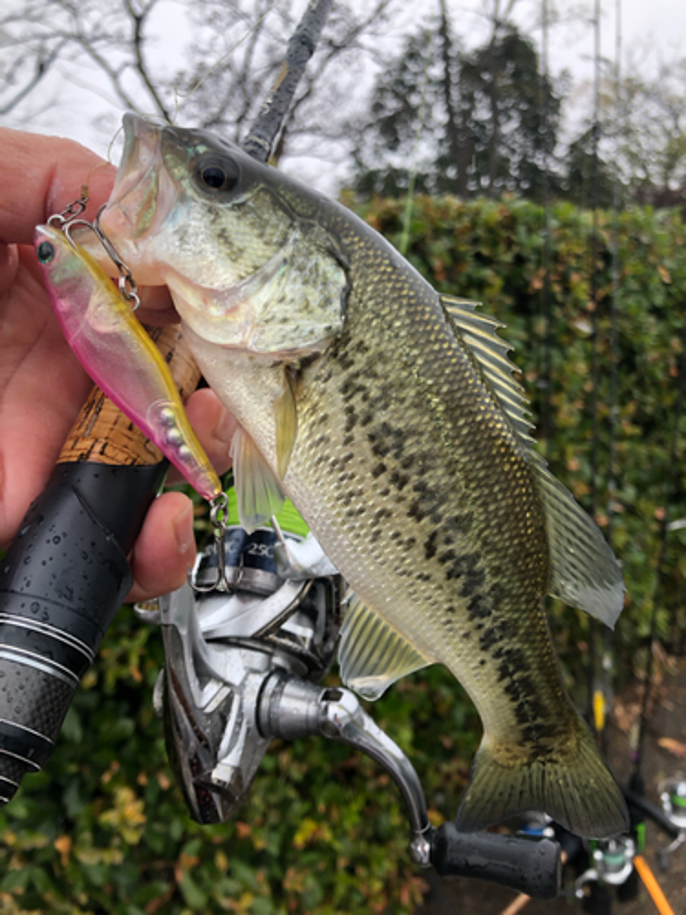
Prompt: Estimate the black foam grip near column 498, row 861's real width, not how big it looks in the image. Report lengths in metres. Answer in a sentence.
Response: Measured across, the black foam grip near column 498, row 861 comes to 0.015 metres.

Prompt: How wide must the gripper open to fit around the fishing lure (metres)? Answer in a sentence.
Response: The width across the fishing lure works out to 0.015 metres.

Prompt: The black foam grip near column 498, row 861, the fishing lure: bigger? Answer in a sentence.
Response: Between the black foam grip near column 498, row 861 and the fishing lure, the physically larger object is the fishing lure.

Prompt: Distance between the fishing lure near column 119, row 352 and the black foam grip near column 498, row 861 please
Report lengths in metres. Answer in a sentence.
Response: Taking depth into account, the fishing lure near column 119, row 352 and the black foam grip near column 498, row 861 are 0.194 metres apart.

